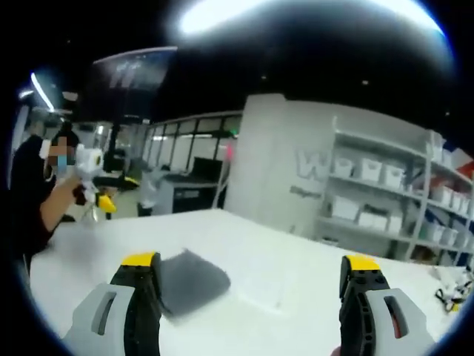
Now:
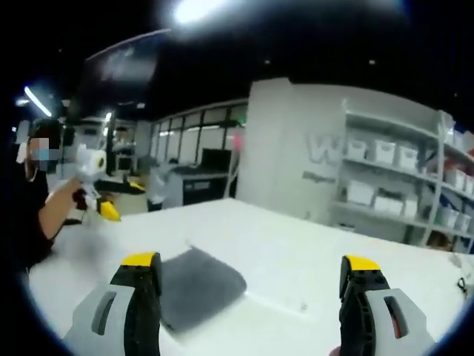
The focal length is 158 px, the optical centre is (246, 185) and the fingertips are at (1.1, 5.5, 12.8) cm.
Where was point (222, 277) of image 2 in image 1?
[211, 275]
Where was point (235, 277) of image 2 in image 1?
[222, 276]
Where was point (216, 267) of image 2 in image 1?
[205, 266]
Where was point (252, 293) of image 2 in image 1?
[236, 290]
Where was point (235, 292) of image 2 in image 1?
[221, 288]
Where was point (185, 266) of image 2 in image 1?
[180, 264]
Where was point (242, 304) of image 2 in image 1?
[227, 298]
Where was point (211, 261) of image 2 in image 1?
[201, 261]
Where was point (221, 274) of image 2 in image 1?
[209, 272]
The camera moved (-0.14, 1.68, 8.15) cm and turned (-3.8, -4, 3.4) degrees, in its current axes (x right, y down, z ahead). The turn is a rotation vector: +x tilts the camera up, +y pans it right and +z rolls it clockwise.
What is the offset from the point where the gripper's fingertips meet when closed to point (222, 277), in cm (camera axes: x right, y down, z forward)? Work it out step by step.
Match in image 1: (211, 275)
Lens distortion: too large to triangulate
Depth by eye ≈ 28.6 cm
Right of the camera ≈ -5.1 cm
Down from the camera ≈ 19.3 cm
Offset = (right, down, depth) - fingertips = (-5.1, 19.3, 28.6) - (1.1, 5.5, 12.8) = (-6.2, 13.8, 15.8) cm
Between the fingers? no
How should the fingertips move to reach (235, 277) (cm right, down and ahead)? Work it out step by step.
Match in image 1: (222, 276)
Lens distortion: too large to triangulate
Depth by eye ≈ 29.9 cm
Right of the camera ≈ -2.3 cm
Down from the camera ≈ 20.0 cm
Offset = (right, down, depth) - fingertips = (-2.3, 20.0, 29.9) - (1.1, 5.5, 12.8) = (-3.4, 14.5, 17.1) cm
Between the fingers? no
